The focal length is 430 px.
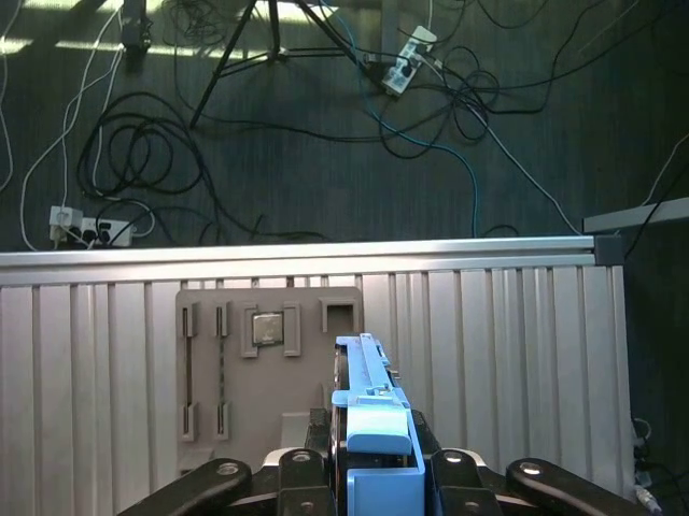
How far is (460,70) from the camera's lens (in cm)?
142.7

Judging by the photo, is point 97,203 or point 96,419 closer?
point 96,419

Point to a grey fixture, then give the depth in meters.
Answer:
(211, 355), 0.467 meters

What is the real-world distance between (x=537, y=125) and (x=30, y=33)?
163.9cm

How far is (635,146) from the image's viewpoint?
148.2 centimetres

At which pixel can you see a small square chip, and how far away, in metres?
(267, 329), 0.471 metres

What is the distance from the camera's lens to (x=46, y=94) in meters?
1.28

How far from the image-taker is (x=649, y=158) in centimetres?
148.6

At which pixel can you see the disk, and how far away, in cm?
(370, 392), 13.3 cm

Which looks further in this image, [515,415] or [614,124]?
[614,124]

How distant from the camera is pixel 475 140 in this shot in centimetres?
142.7

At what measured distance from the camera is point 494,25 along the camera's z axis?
1441mm

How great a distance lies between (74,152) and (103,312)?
106.8 cm

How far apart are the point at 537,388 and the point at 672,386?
132.0 centimetres

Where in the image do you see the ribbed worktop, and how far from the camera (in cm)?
(517, 355), 51.9 cm

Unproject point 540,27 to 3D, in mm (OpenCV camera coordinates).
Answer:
(678, -819, 1457)

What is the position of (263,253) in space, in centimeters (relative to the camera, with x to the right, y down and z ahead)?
(-9.4, -1.2, 49.1)

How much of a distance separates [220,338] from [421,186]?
3.508 ft

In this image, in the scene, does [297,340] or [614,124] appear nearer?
[297,340]

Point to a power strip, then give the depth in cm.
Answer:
[90,228], 123.4 cm

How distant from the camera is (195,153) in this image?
4.320 ft

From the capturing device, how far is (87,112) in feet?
4.25
